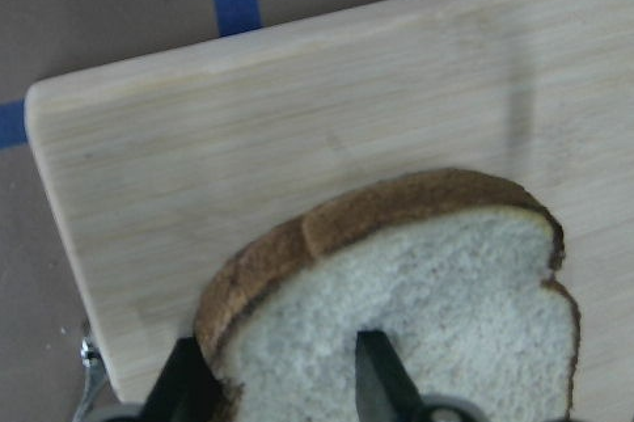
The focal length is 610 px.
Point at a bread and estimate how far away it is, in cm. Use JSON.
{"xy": [443, 258], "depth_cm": 14.4}
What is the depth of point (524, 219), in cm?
14.5
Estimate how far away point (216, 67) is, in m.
0.12
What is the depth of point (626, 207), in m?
0.17
